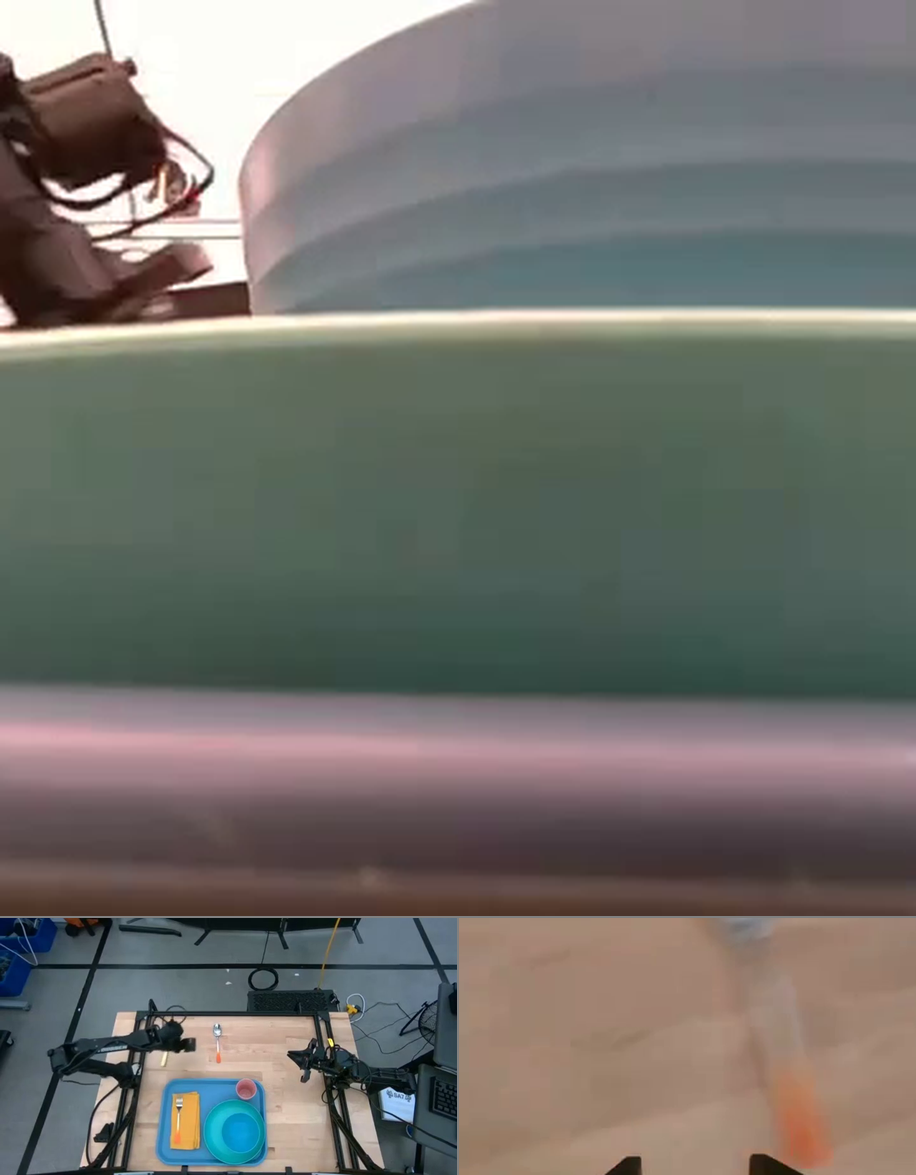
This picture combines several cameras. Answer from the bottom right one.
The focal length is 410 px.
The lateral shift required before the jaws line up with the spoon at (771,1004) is 64 millimeters to the right.
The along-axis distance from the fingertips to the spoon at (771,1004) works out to 170 millimeters.
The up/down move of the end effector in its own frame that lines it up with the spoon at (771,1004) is 21 millimeters up.
